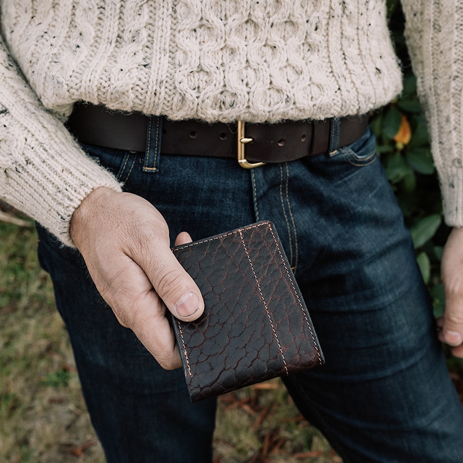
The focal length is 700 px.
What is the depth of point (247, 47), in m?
0.604
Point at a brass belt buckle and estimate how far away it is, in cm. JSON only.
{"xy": [241, 148], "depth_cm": 62.6}
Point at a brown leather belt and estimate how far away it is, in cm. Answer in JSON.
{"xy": [213, 136], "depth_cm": 62.5}
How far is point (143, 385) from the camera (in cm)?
69.3
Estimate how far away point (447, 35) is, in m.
0.702
